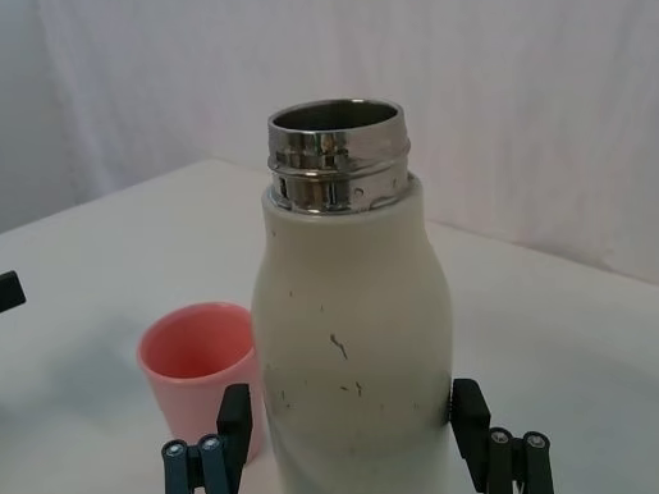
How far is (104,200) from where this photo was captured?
674 mm

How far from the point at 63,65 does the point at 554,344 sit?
924 millimetres

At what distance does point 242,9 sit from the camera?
59.2 centimetres

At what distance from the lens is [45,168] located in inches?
37.60

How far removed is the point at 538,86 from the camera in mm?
429

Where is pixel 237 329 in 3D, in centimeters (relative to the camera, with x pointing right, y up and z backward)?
(-5.5, -4.9, -30.2)

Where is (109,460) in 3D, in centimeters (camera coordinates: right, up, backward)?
(-13.5, -13.1, -31.0)

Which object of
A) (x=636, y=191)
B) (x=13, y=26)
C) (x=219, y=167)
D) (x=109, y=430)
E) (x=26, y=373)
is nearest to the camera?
(x=109, y=430)

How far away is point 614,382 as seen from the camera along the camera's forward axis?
1.144ft

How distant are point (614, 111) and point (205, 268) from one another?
0.393 metres

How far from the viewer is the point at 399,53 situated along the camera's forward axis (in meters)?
0.492

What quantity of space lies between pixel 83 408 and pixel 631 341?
15.94 inches

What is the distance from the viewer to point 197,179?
718 mm

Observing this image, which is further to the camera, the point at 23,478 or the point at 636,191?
the point at 636,191

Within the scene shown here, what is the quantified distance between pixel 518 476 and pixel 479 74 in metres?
0.393

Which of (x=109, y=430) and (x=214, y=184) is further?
(x=214, y=184)

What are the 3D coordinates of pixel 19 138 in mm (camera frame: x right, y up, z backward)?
(-562, 197, -905)

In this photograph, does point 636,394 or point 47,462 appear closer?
point 47,462

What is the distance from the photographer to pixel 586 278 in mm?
461

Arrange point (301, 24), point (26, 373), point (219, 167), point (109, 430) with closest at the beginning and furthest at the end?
point (109, 430)
point (26, 373)
point (301, 24)
point (219, 167)

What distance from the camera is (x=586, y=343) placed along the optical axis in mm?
385

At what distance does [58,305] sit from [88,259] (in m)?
0.084

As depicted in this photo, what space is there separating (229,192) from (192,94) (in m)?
0.167
